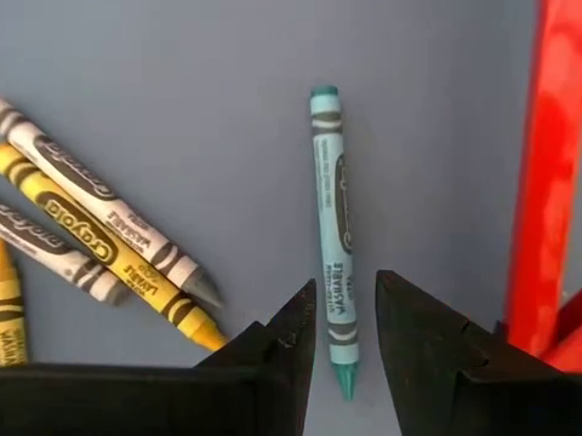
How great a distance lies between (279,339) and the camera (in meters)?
0.066

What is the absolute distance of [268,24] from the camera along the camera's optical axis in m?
0.118

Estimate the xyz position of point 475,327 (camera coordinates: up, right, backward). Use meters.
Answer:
(-0.020, 0.034, -0.072)

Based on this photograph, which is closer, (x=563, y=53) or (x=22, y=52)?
(x=563, y=53)

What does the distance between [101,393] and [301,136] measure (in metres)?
0.094

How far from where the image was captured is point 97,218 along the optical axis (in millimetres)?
114

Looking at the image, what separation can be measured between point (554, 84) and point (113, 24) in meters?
0.120

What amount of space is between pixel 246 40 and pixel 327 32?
0.080ft

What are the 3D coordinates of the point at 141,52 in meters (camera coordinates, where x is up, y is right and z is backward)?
(0.050, -0.045, -0.119)

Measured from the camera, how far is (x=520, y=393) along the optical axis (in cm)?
4.3

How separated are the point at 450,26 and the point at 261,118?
63 millimetres

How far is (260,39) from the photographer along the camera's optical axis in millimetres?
118

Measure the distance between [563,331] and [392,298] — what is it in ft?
0.139

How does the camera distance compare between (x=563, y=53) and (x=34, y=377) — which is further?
(x=563, y=53)

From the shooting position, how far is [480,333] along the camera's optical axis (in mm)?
69

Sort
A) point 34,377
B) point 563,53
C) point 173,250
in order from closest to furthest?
point 34,377
point 563,53
point 173,250

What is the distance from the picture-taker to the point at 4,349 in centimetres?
11.5

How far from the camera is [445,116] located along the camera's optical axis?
0.384 ft

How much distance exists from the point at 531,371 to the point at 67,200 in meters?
0.119

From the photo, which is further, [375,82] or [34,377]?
[375,82]

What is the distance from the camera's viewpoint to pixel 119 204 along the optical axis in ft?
0.374

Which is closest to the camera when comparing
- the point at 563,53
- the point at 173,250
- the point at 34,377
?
the point at 34,377

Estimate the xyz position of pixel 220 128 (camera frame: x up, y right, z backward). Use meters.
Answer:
(0.027, -0.021, -0.119)
